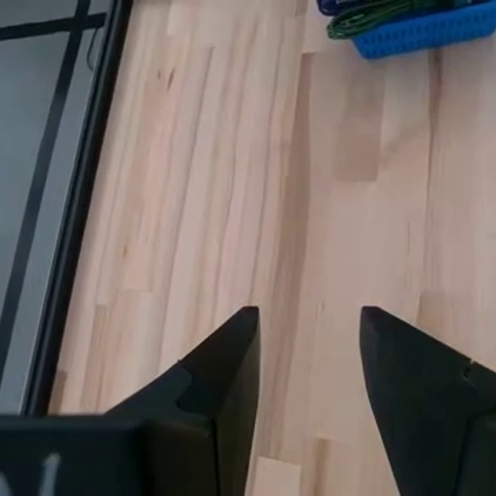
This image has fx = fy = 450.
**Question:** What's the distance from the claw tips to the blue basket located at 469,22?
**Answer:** My estimate: 15.9 inches.

